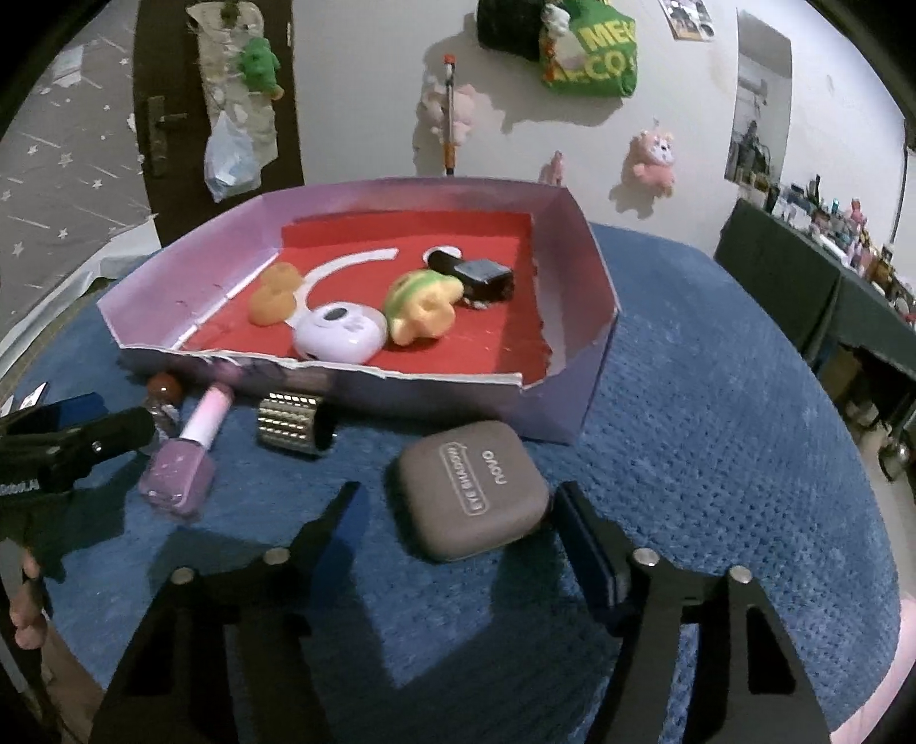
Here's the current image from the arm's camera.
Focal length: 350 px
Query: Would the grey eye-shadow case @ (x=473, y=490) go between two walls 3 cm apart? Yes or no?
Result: No
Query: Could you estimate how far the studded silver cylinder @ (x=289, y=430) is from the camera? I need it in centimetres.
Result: 13.3
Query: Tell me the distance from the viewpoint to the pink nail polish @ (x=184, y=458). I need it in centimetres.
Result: 11.9
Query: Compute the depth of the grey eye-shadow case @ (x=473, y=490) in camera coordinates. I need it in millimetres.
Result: 115
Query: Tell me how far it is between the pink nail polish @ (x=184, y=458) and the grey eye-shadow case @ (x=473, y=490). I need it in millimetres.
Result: 126
